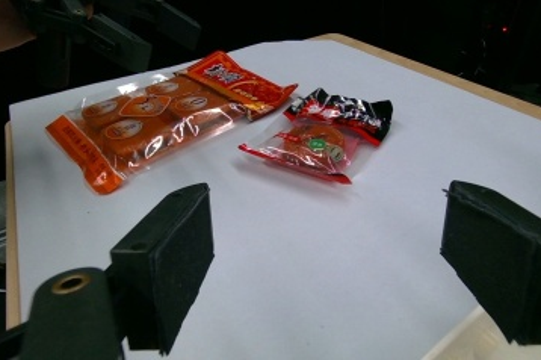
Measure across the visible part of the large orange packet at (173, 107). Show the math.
Actual span ≈ 25.6 cm
Opposite edges: (72, 158), (246, 71)
Span in the image = √((246 − 72)² + (158 − 71)²) = 195 px
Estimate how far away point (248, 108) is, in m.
0.39
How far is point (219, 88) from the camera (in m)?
0.43
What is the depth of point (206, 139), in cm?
36.2
